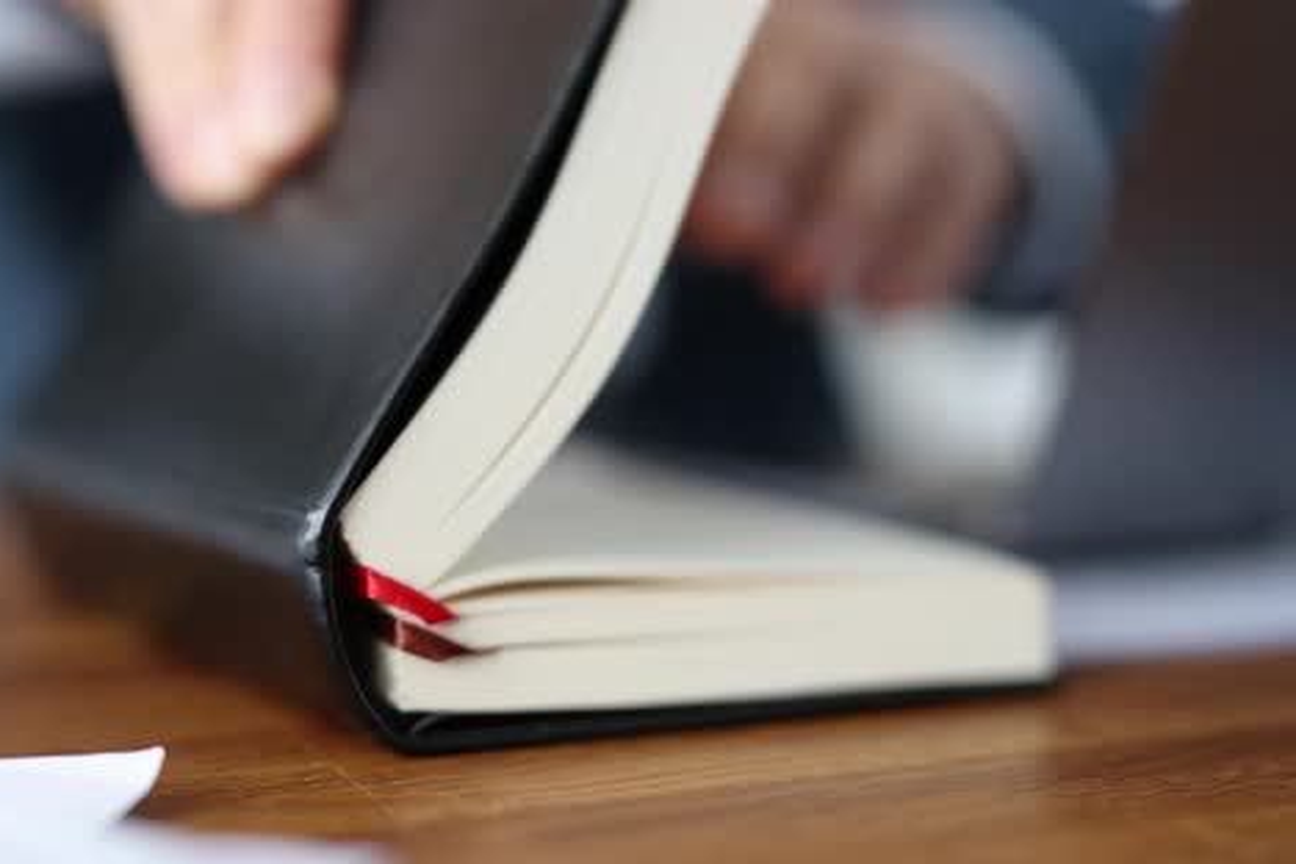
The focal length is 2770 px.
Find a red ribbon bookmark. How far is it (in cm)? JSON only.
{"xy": [400, 596], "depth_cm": 53.3}
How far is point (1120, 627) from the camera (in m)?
0.657
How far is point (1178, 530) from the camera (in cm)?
71.2
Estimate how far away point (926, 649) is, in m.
0.588
